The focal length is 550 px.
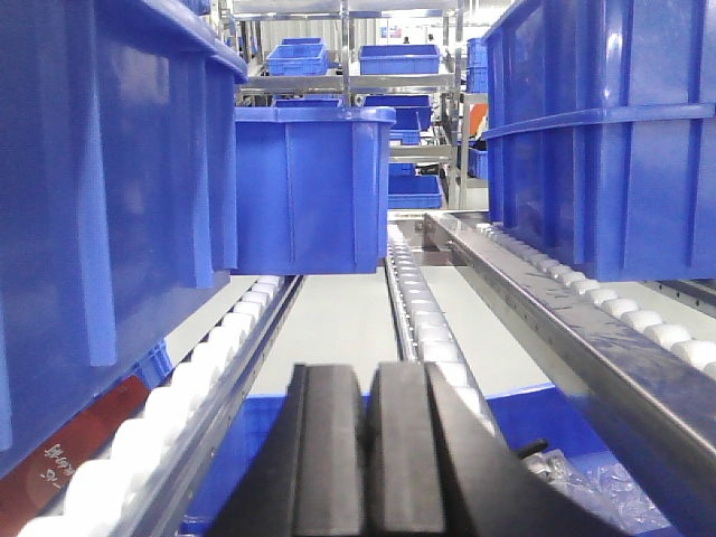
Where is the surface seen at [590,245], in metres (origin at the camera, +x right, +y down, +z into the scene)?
(0.241, -0.005, 0.572)

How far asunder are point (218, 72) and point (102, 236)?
0.462 ft

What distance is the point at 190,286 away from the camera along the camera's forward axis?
366mm

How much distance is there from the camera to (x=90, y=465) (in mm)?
244

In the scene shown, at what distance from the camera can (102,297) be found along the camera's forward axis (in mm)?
222

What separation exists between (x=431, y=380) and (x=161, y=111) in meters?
0.256

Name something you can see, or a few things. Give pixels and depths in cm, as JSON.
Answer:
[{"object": "roller track", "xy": [200, 380], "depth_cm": 33.3}]

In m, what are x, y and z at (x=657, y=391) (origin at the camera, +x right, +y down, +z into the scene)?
(0.138, 0.064, 0.255)

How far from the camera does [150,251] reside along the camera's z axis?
1.016 ft

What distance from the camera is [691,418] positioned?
22.4 centimetres

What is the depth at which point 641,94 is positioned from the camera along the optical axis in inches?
20.71

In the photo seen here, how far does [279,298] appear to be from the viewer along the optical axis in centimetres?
54.8

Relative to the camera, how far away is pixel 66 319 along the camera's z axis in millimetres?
221

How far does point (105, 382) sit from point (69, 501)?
0.161 ft

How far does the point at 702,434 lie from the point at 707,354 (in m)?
0.162

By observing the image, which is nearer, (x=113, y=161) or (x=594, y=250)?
(x=113, y=161)

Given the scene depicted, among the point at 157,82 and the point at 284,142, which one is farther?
the point at 284,142

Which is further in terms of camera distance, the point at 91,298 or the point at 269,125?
the point at 269,125
